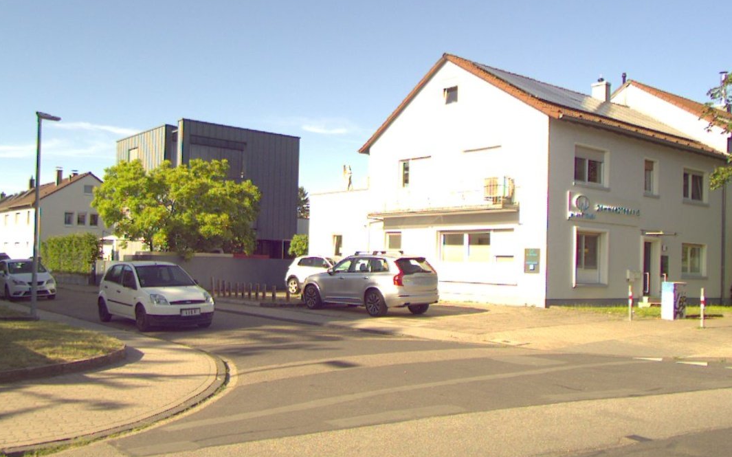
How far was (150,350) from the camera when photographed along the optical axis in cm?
1025

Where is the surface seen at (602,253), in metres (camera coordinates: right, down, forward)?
(8.21, 0.85, 25.52)

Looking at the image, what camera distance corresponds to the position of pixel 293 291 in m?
24.6

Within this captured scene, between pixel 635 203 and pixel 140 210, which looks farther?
pixel 140 210

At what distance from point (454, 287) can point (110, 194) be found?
17.1 metres

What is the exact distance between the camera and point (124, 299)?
14.6 m

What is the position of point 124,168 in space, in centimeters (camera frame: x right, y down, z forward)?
(-1127, -272, 3039)

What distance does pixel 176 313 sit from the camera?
14014 millimetres

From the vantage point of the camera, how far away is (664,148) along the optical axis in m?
28.8

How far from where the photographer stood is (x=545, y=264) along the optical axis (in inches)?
919

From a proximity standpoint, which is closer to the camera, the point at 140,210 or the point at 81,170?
the point at 140,210

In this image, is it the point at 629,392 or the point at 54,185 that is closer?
the point at 629,392

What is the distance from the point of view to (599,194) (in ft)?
83.4

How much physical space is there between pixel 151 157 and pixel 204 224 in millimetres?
13222

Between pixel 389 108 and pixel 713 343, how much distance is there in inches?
644

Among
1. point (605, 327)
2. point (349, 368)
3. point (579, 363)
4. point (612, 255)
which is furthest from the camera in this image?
point (612, 255)

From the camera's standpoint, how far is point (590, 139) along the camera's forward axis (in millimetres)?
25182

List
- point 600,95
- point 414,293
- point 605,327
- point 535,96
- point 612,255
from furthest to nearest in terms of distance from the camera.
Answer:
1. point 600,95
2. point 612,255
3. point 535,96
4. point 414,293
5. point 605,327

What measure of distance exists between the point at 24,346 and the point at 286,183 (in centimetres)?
3614

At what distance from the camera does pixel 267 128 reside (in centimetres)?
4321

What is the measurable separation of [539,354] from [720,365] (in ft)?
8.86

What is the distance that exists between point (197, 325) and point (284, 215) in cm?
2986

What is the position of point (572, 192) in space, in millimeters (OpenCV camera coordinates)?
(6875, -1182, 24322)
